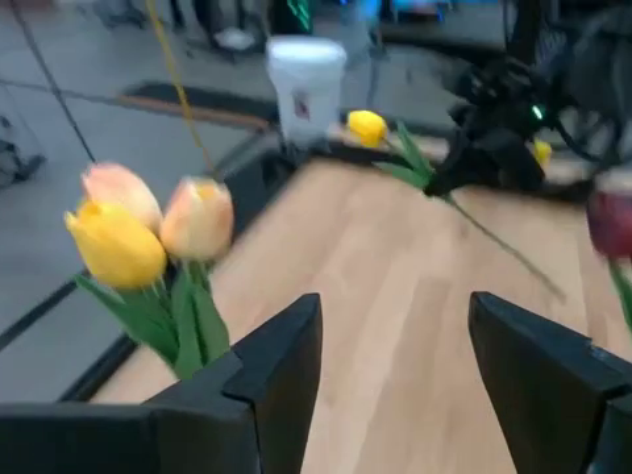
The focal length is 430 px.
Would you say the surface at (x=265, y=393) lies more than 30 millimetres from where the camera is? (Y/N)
Y
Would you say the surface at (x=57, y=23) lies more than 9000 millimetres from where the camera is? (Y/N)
N
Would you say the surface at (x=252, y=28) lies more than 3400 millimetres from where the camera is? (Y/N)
Y
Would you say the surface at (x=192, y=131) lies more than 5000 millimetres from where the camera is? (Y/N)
N
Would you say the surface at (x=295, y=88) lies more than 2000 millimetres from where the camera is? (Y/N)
Y
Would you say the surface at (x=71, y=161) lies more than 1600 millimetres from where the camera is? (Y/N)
Y
